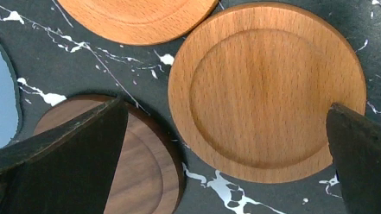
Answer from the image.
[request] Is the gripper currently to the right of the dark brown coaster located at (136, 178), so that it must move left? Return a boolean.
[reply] True
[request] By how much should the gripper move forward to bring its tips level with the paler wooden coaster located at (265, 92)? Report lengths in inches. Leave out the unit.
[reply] 0.3
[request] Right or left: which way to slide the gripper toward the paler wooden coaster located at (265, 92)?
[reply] right
